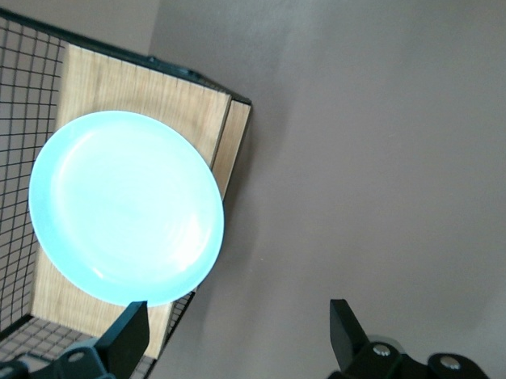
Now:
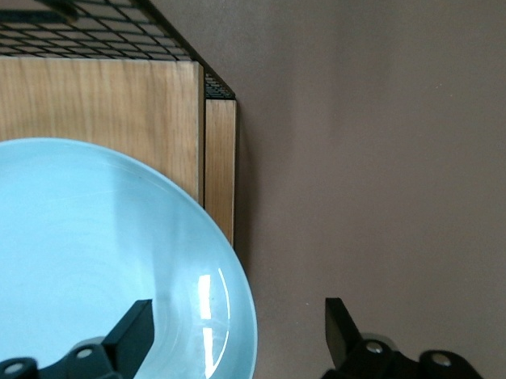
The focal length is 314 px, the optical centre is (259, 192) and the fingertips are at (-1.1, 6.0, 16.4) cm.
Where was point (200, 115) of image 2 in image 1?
[222, 123]
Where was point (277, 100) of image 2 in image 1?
[280, 113]
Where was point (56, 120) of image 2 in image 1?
[145, 103]
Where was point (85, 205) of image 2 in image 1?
[148, 153]
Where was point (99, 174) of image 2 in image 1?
[160, 139]
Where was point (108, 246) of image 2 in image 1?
[154, 178]
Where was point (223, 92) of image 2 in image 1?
[243, 100]
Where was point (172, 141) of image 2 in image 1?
[204, 132]
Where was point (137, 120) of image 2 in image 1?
[188, 116]
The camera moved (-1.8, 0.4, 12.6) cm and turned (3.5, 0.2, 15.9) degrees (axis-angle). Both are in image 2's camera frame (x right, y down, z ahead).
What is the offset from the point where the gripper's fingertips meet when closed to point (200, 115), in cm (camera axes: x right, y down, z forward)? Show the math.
Same point in image 1: (222, 123)
Lens distortion: small
Corrected for the turn = (222, 123) rotated by (-3.5, -0.2, -15.9) degrees = (207, 155)
Shift in y = 155 - 115 = 40 px
Pixels from centre = 155 - 192 = -37 px
Depth = (focal length * move down - pixels from centre * move ahead) / shift = (314 * 0.4 - (-37) * 12.6) / 40 = (125.6 - (-466.2)) / 40 = 591.8 / 40 = 14.8 cm
Right of the camera = (x - centre x) * depth / focal length = (200 - 259) * 14.8 / 314 = -2.8 cm
Down from the camera = (y - centre y) * depth / focal length = (115 - 192) * 14.8 / 314 = -3.6 cm
From the fingertips = (right, down, depth) - fingertips = (-2.8, -3.6, 14.8) - (-1.1, 6.0, 16.4) = (-1.7, -9.6, -1.6) cm
Is that point where the fingertips would close? no
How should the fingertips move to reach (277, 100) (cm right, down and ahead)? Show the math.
Same point in image 1: (280, 113)
Lens distortion: small
Corrected for the turn = (280, 113) rotated by (-3.5, -0.2, -15.9) degrees = (259, 130)
Shift in y = 130 - 100 = 30 px
Pixels from centre = 130 - 192 = -62 px
Depth = (focal length * move down - pixels from centre * move ahead) / shift = (314 * 0.4 - (-62) * 12.6) / 30 = (125.6 - (-781.2)) / 30 = 906.8 / 30 = 30.2 cm
Right of the camera = (x - centre x) * depth / focal length = (277 - 259) * 30.2 / 314 = 1.7 cm
Down from the camera = (y - centre y) * depth / focal length = (100 - 192) * 30.2 / 314 = -8.8 cm
From the fingertips = (right, down, depth) - fingertips = (1.7, -8.8, 30.2) - (-1.1, 6.0, 16.4) = (2.8, -14.8, 13.8) cm
Is that point where the fingertips would close? no
